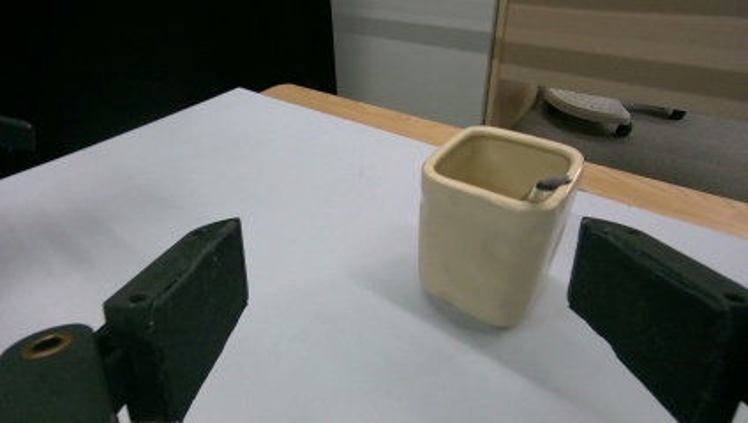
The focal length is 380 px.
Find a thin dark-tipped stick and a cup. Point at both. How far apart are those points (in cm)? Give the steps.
Thin dark-tipped stick: at (553, 185), depth ≈ 17.8 cm
Cup: at (493, 226), depth ≈ 20.9 cm
Offset in the image plane ≈ 2.7 cm
Depth offset = 20.9 − 17.8 = 3.1 cm
Total distance = √(offset in the image plane² + depth offset²) = √(2.7² + 3.1²) = 4.1 cm
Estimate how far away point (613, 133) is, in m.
1.700
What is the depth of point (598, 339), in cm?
25.1
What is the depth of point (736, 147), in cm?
155.0
